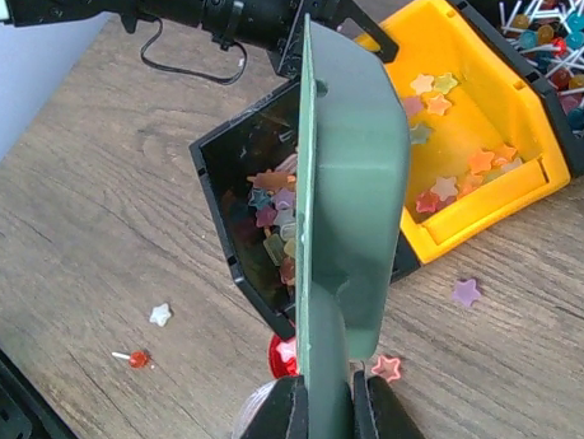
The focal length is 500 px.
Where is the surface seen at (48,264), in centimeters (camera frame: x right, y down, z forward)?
(-27.3, 5.0, 57.3)

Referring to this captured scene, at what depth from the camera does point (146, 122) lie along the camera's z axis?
1.968 feet

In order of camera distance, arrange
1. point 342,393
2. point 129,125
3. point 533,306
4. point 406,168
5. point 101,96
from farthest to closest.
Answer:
point 101,96, point 129,125, point 533,306, point 406,168, point 342,393

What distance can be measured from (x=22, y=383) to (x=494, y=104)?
52.0cm

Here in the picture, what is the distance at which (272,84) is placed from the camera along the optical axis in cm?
53.7

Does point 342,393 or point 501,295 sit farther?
point 501,295

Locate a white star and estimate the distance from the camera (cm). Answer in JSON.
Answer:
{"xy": [159, 314], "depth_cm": 47.2}

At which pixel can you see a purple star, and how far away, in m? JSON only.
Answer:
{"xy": [466, 293], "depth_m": 0.359}

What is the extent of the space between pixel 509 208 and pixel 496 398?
5.16 inches

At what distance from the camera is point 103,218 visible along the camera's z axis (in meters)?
0.56

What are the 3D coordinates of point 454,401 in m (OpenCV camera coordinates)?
(0.114, 0.127, 0.337)

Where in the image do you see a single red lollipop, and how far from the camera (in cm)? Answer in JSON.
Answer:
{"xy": [135, 360], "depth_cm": 45.5}

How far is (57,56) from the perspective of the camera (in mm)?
756

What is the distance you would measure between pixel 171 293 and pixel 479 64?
0.34 m

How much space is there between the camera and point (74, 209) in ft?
1.94

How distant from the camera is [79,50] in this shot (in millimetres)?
776

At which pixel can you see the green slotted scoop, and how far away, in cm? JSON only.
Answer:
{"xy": [350, 174], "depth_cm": 10.5}

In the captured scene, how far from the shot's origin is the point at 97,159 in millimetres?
611

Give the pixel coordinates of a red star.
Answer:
[386,367]

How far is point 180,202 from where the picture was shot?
52.4cm

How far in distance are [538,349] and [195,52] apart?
500 millimetres

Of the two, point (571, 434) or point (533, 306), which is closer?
point (571, 434)
